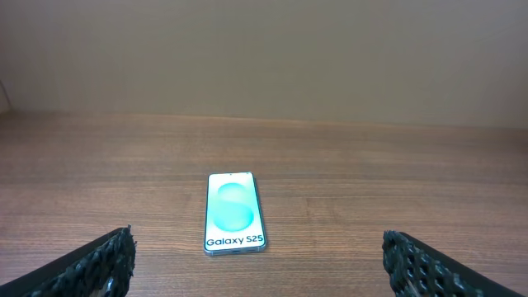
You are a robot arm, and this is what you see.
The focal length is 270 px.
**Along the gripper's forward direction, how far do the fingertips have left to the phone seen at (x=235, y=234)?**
16.4 cm

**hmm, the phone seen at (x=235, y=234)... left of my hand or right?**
left

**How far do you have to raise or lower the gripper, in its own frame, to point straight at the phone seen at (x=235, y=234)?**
15.3 cm down

